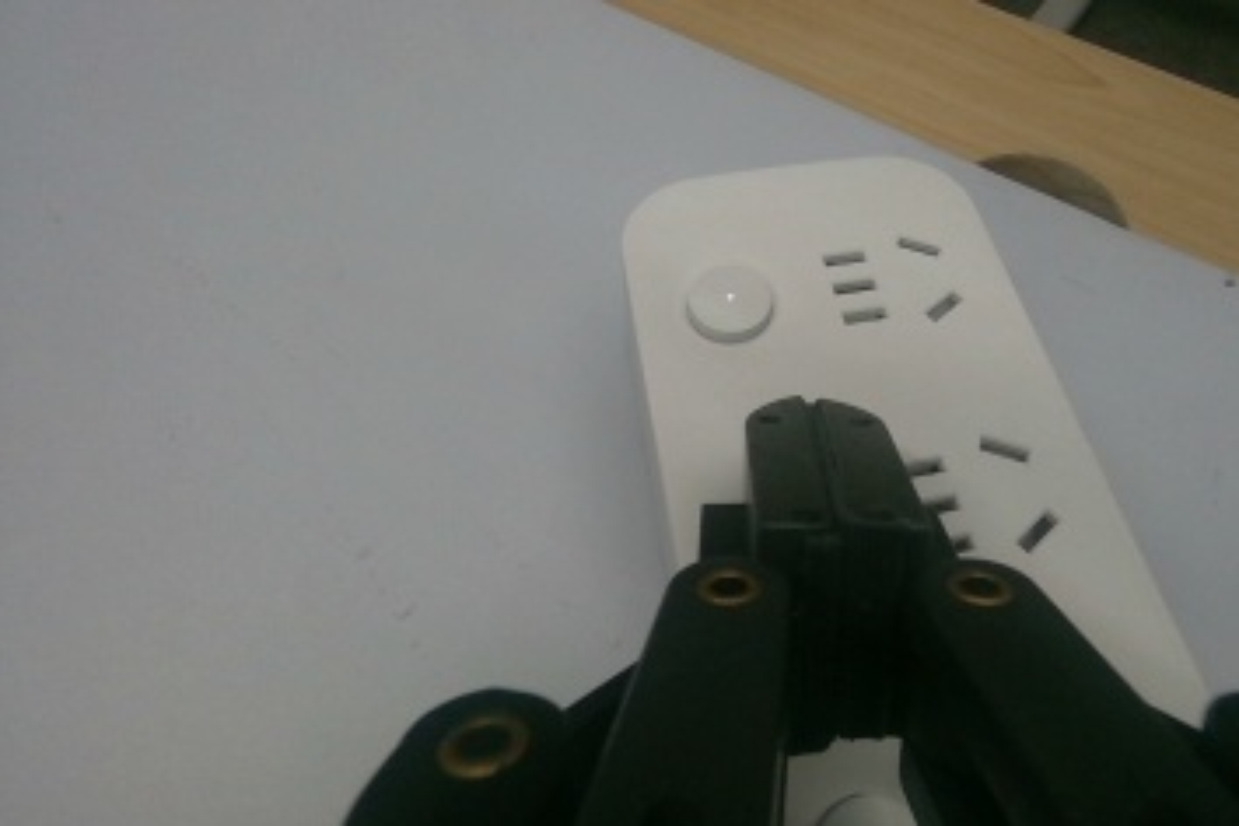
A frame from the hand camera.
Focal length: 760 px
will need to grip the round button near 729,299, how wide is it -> 1.4 centimetres
